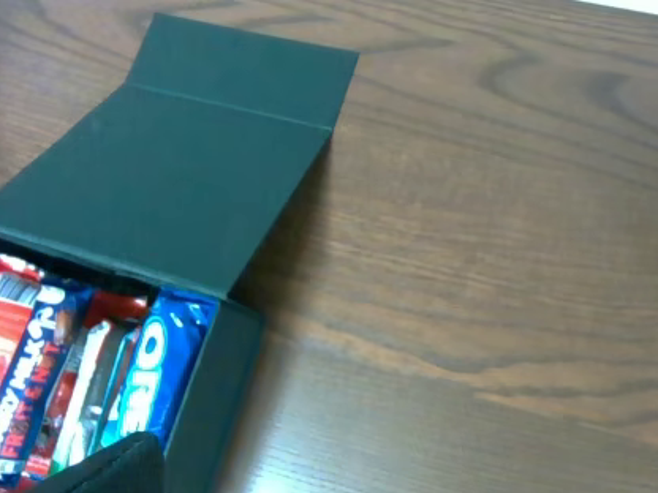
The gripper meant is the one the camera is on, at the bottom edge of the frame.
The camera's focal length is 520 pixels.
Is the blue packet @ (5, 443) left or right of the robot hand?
Should be left.
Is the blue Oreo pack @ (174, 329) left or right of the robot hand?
Should be left.
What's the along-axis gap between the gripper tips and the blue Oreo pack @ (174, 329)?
21.1 cm.
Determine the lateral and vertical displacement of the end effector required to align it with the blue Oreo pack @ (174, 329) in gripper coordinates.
Move 14.9 cm left and 9.2 cm down.
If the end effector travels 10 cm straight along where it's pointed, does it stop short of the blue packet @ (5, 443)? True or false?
true
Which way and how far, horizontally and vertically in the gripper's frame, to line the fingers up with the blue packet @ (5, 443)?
You'd move 25.6 cm left and 15.6 cm down.
